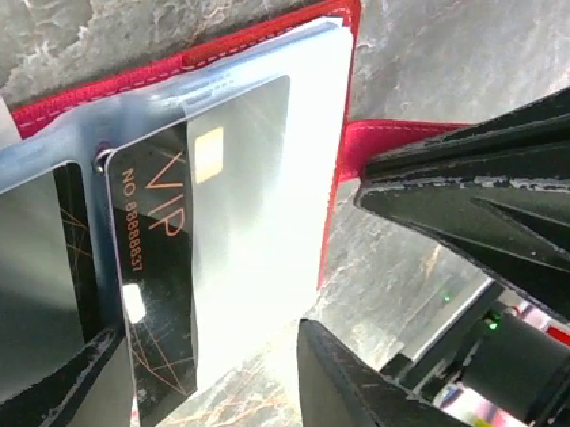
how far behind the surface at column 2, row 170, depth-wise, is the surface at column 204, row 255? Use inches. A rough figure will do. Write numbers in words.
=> two inches
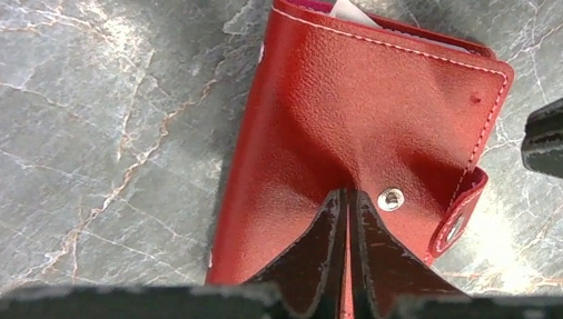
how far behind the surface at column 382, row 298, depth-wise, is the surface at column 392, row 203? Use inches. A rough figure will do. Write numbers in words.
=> three inches
